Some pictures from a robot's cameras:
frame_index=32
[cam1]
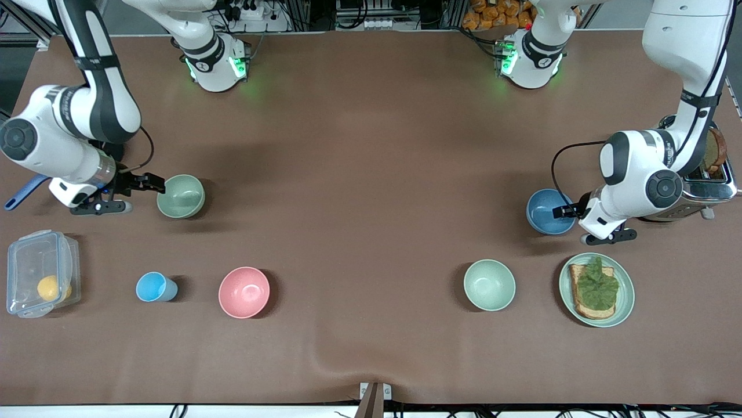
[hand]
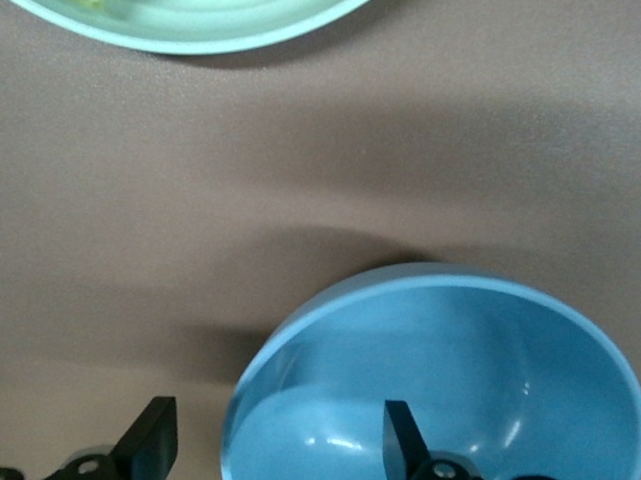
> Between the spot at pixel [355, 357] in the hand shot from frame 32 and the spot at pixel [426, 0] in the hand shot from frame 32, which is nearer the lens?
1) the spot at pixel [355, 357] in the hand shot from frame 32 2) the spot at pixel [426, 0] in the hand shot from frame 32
2
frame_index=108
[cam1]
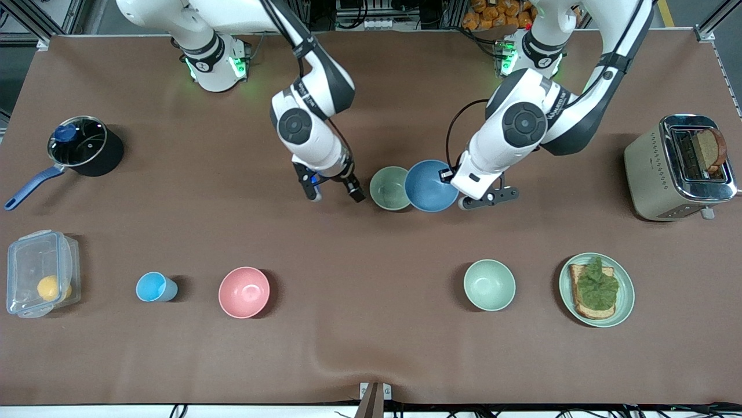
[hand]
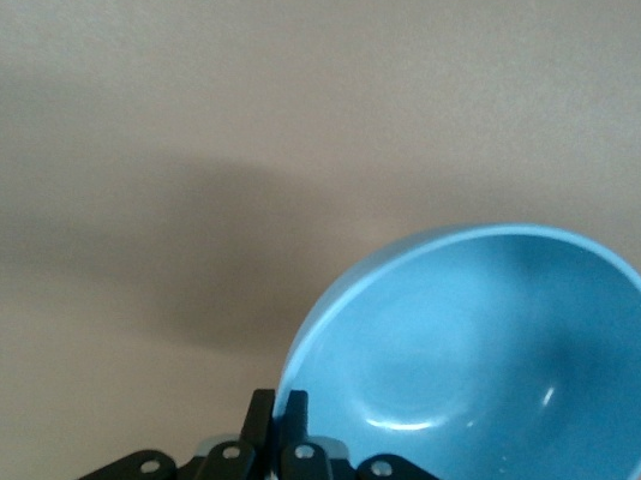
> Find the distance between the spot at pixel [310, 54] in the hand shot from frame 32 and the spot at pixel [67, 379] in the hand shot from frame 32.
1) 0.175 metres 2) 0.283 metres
1
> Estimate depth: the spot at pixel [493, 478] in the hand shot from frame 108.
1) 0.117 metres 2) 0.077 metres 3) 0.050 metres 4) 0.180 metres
4
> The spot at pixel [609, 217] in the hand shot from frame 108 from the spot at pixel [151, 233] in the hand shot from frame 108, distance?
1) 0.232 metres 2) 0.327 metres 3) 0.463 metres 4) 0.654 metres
2
